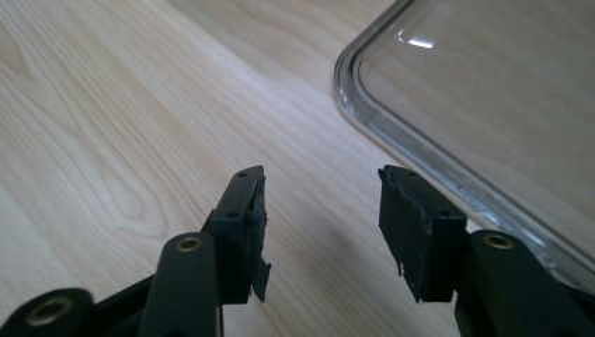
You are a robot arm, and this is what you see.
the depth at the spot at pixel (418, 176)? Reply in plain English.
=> 8.8 cm from the camera.
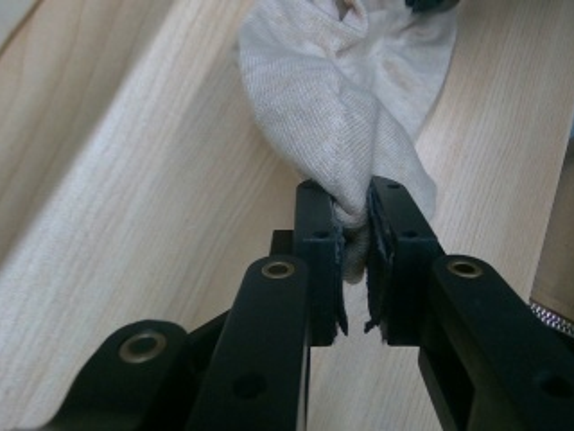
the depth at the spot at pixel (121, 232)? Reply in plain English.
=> 15.2 cm from the camera.
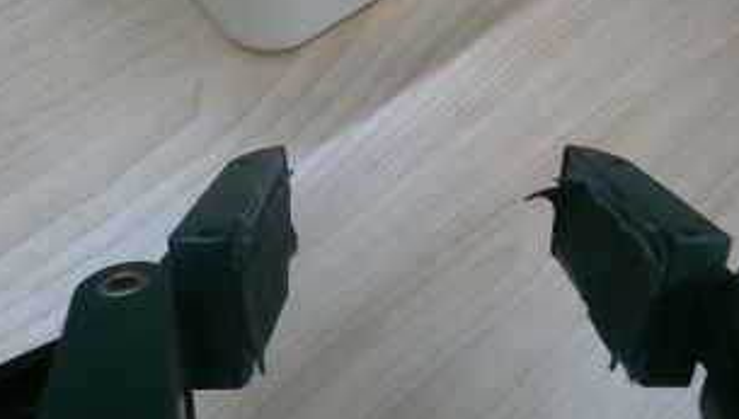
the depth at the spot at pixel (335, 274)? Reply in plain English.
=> 18.5 cm from the camera.
